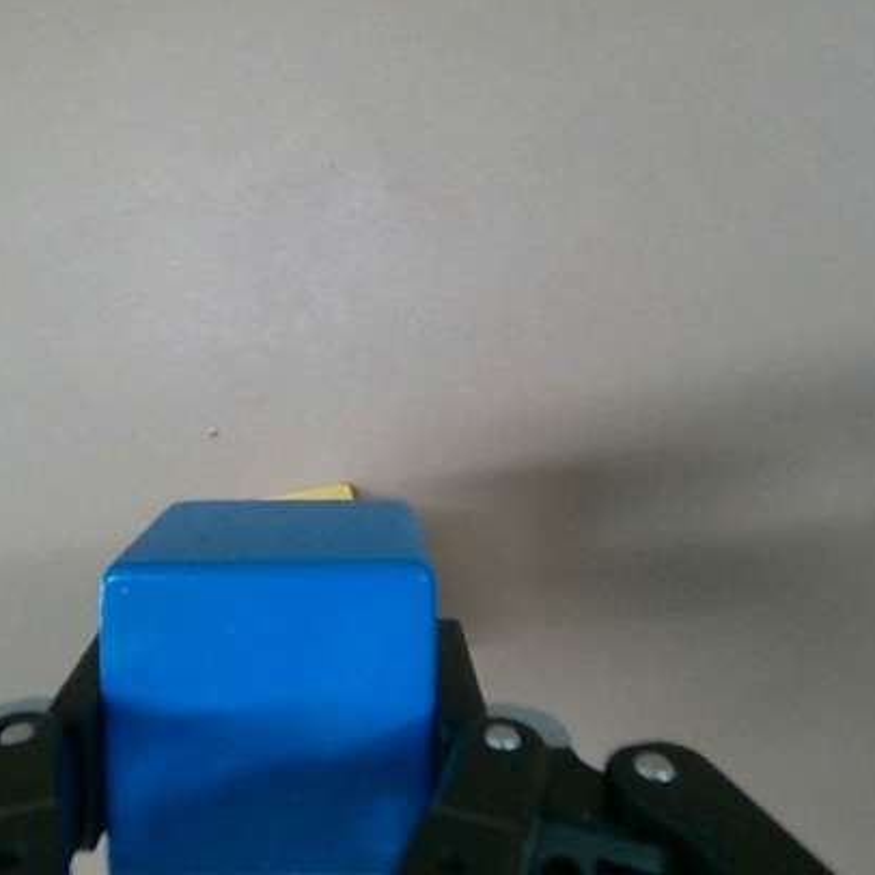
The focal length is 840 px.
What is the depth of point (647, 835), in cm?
9.8
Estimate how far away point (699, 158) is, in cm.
29.8
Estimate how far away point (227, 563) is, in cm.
12.3
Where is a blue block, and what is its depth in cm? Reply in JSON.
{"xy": [268, 636], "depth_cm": 12.1}
